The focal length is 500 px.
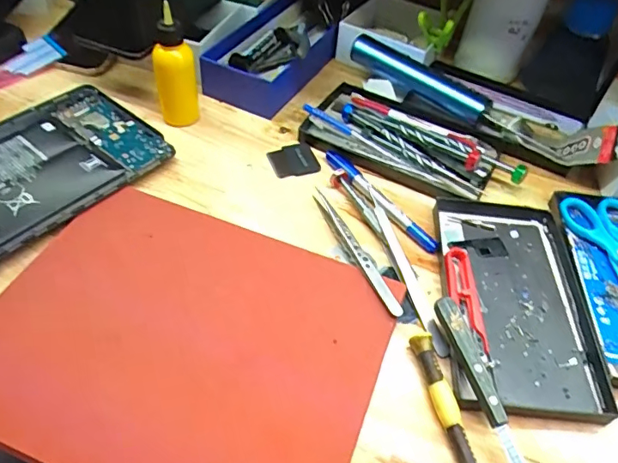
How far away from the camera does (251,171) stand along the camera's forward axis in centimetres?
43.2

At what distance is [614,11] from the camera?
0.447 metres

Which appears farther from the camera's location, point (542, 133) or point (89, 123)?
point (542, 133)

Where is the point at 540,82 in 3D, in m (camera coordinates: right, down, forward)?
(0.241, -0.155, 0.519)

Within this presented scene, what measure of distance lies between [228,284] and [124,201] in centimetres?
11.6

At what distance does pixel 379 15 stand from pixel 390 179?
0.725ft

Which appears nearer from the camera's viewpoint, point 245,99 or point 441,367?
point 441,367

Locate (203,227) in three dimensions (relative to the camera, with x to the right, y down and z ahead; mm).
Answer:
(-79, -3, 375)

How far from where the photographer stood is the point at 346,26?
1.670ft

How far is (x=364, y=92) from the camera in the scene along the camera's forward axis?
1.598 feet

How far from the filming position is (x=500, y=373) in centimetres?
32.1

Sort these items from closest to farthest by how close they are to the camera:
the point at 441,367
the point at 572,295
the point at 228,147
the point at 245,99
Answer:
1. the point at 441,367
2. the point at 572,295
3. the point at 228,147
4. the point at 245,99

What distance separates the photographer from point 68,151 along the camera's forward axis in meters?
0.395

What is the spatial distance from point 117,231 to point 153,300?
2.71 inches

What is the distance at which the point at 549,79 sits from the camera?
514 millimetres

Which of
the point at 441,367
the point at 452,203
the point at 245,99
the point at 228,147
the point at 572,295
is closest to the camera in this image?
the point at 441,367

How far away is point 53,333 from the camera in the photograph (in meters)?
0.314

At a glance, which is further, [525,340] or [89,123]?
[89,123]

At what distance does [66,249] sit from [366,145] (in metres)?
0.260

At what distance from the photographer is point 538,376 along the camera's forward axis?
322 mm

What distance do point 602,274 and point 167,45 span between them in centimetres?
37.9

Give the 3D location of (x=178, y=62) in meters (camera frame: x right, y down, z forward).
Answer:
(-0.110, -0.143, 0.420)

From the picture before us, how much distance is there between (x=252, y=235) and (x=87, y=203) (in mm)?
128
